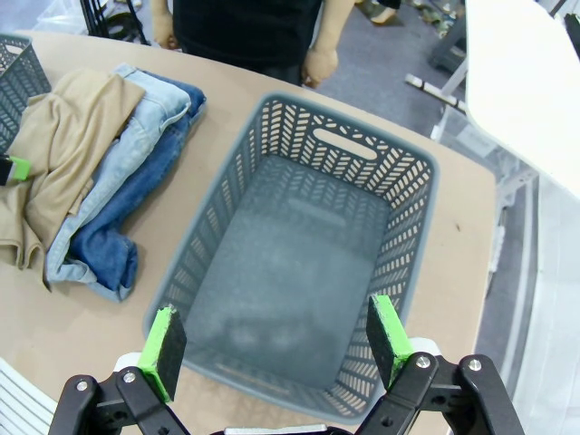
greater camera distance (point x=380, y=350, point x=352, y=38)	point x=352, y=38
camera distance point x=258, y=209 minus point x=354, y=138	57 millimeters
point x=227, y=326 observed depth	385 millimeters
point x=468, y=360 depth from viewpoint	87 millimeters
Euclidean point x=258, y=209–point x=352, y=38	1839 millimeters
